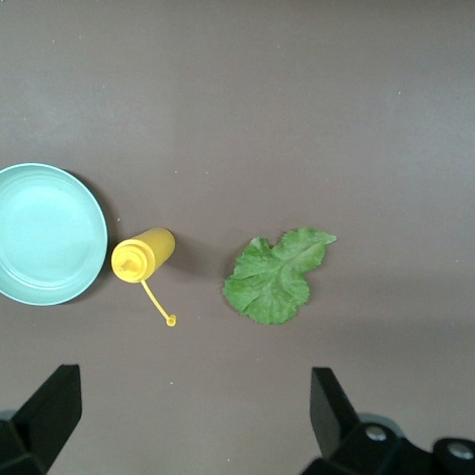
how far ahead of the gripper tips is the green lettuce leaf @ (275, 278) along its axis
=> Approx. 378 mm.
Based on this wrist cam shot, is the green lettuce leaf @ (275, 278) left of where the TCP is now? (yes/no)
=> No.
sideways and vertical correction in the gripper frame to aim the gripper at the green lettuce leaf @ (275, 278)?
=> 84 mm to the right / 46 mm down.
